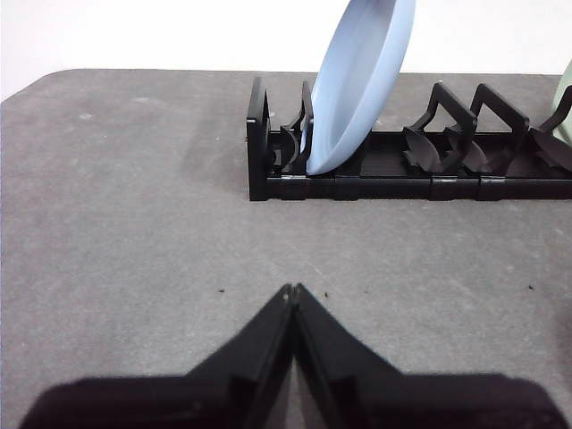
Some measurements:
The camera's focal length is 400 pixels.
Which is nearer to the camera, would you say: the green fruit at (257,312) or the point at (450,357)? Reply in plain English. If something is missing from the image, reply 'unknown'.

unknown

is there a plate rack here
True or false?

true

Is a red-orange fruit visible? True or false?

false

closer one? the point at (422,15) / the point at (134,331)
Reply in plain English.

The nearer to the camera, of the point at (422,15) and the point at (134,331), is the point at (134,331).

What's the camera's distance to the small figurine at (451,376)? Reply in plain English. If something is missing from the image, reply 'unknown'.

unknown

